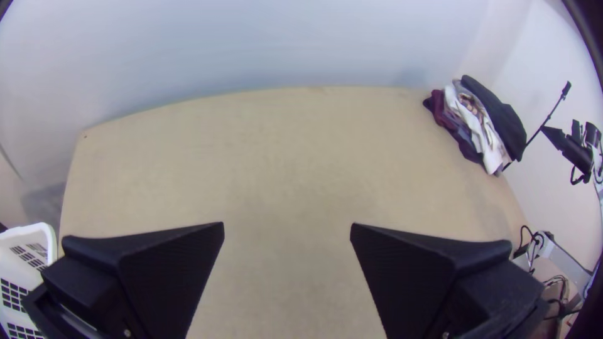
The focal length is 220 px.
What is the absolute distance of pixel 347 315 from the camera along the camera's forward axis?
23.1cm

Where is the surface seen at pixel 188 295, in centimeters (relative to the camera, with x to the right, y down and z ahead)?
(-3.8, 4.8, 6.9)

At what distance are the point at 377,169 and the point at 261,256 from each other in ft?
0.860

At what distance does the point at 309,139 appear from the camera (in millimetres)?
400

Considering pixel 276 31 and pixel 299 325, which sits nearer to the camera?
pixel 299 325

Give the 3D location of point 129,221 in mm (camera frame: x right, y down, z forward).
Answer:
(-233, 71, 254)

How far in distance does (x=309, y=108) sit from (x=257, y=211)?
26.7cm

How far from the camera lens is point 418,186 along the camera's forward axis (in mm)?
378

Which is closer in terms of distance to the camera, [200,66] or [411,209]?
[411,209]

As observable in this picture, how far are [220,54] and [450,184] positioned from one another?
590 millimetres

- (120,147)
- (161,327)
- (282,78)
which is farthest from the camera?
(282,78)

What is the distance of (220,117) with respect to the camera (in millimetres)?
401

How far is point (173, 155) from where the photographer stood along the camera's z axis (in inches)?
13.16

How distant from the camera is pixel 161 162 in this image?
1.055 ft

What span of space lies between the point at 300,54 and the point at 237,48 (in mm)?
158

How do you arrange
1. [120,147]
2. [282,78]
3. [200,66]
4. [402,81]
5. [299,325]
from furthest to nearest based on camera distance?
1. [402,81]
2. [282,78]
3. [200,66]
4. [120,147]
5. [299,325]

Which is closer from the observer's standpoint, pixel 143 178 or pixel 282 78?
pixel 143 178

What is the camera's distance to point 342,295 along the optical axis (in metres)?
0.248

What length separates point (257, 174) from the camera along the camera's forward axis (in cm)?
33.8

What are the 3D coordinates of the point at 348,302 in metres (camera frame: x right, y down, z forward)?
(0.083, 0.171, 0.242)

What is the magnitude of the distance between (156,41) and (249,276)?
1.444ft

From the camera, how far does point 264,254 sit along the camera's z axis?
0.268m

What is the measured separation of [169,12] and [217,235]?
0.413m
